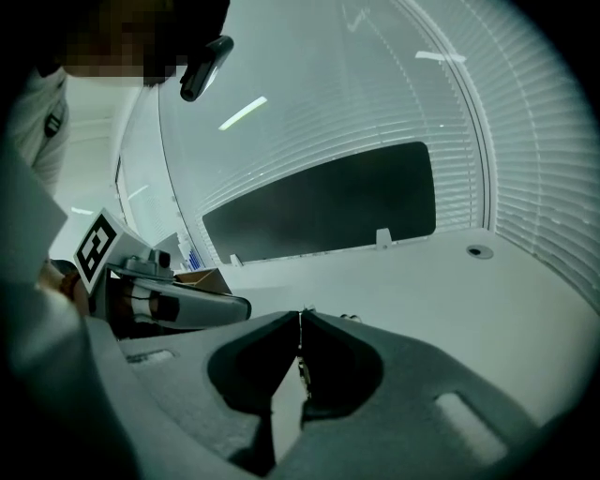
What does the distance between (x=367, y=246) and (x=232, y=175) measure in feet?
1.643

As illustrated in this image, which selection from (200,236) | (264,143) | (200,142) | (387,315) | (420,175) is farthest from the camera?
(200,236)

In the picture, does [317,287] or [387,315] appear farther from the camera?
[317,287]

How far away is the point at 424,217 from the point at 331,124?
1.107ft

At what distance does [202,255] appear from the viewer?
65.5 centimetres

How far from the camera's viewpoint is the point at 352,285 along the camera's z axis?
27.2cm

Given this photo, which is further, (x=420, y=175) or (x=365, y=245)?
(x=365, y=245)

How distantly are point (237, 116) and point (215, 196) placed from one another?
1.013ft

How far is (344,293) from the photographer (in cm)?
26.0

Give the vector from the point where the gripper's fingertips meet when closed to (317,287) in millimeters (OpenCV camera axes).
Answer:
(41, 51, 195)

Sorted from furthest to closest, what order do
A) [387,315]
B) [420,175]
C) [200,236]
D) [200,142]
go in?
[200,236], [200,142], [420,175], [387,315]

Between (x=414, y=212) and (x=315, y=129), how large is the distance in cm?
33.4

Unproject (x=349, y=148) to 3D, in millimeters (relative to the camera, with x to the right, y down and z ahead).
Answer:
(122, -237, 317)

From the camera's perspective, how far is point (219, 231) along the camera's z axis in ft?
1.667

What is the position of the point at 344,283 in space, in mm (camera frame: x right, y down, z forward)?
(90, 92, 285)

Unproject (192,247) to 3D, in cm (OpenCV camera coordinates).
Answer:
(-58.4, 3.6, 64.2)

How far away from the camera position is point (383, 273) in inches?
10.61

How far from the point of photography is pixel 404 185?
0.273 metres

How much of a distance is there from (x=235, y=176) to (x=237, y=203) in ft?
0.353

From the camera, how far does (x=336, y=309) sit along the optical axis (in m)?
0.233

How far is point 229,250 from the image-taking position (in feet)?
1.744

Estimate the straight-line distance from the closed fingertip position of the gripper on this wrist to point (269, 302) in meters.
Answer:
0.225

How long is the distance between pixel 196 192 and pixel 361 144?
661 mm

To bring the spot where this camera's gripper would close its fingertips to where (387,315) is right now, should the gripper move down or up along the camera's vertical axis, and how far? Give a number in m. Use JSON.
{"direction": "down", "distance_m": 0.064}

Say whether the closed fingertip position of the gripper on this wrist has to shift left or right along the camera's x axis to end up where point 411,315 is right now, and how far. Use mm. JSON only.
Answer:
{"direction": "right", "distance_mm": 171}

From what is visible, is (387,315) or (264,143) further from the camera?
(264,143)

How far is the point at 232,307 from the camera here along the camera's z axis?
0.113 meters
